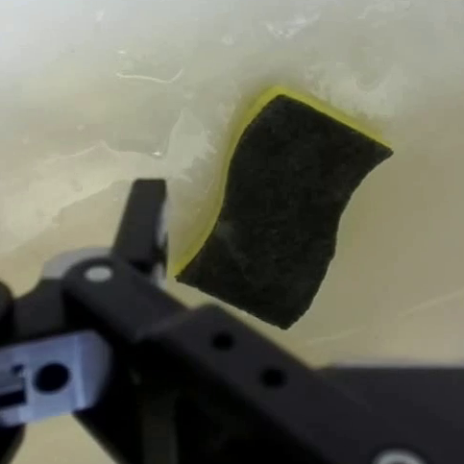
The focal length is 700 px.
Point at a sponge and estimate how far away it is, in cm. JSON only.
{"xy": [305, 157], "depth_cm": 35.9}
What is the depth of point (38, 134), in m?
0.358
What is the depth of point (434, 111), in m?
0.383
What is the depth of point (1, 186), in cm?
36.3
